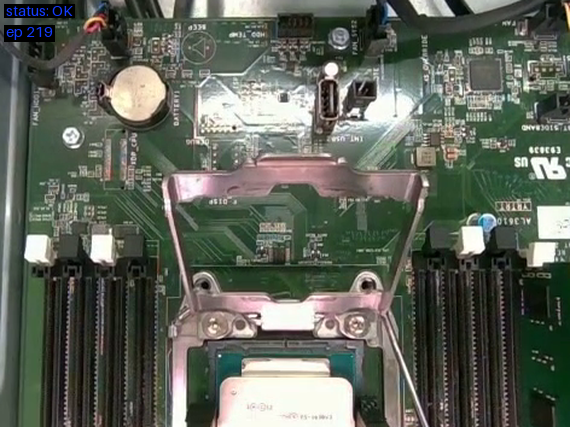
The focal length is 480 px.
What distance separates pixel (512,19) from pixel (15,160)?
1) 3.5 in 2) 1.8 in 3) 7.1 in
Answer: 3) 7.1 in
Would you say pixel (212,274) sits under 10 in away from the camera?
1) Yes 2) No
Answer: 1) Yes
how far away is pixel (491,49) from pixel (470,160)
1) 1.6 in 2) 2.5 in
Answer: 1) 1.6 in
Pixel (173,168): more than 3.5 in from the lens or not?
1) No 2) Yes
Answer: 2) Yes
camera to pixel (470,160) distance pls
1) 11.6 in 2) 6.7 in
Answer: 2) 6.7 in
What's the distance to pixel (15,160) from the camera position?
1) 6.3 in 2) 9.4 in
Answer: 1) 6.3 in
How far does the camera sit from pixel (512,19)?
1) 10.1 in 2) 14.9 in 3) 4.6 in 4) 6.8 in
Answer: 4) 6.8 in
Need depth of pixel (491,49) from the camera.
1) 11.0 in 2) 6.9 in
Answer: 2) 6.9 in
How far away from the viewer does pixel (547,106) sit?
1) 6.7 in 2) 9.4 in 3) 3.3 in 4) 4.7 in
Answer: 1) 6.7 in
